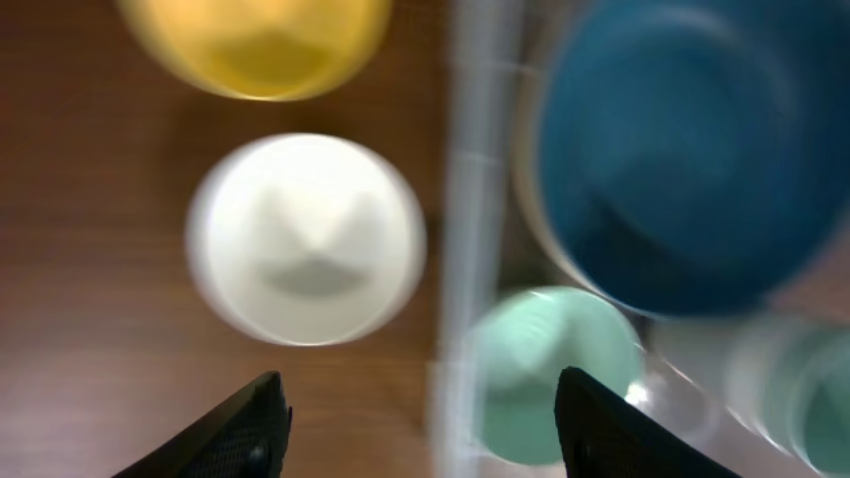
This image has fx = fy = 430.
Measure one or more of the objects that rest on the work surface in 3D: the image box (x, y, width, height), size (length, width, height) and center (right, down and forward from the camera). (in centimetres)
- white bowl: [186, 134, 240, 211], [13.7, 12.6, 4.7], [-7.1, 0.5, 26.0] cm

